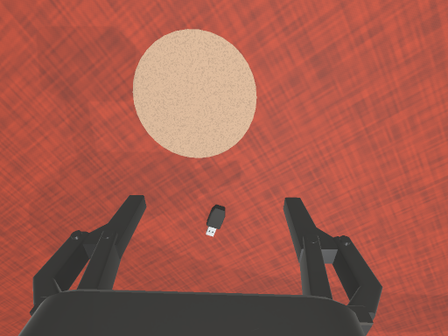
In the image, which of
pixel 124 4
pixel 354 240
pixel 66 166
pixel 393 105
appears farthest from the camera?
pixel 354 240

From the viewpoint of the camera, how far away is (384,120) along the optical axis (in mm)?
192

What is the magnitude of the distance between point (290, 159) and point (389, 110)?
0.287 feet

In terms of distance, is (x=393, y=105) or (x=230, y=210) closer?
(x=393, y=105)

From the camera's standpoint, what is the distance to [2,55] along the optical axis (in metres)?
0.180

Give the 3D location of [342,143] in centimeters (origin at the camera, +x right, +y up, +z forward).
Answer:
(10.4, 2.2, 20.1)

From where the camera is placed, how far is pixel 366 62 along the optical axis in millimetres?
175

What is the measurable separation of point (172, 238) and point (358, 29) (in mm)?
250

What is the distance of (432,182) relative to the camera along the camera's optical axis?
21.4cm

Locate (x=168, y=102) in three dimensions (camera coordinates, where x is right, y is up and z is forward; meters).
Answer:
(-0.045, 0.053, 0.188)

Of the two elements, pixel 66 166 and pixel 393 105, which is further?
pixel 66 166

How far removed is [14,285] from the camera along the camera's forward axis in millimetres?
290

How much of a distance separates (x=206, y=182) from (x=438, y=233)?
9.63 inches

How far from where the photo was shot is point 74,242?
106 millimetres

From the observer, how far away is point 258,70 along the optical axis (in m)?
0.179

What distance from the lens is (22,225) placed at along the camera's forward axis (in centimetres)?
25.0
